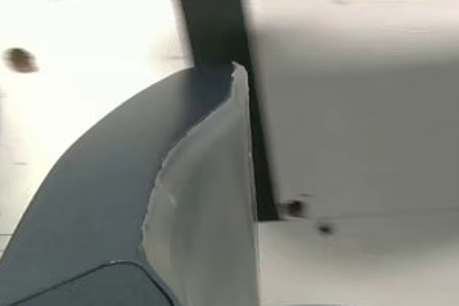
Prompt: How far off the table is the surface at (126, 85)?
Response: 0.0 centimeters

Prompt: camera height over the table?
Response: 15.8 centimeters

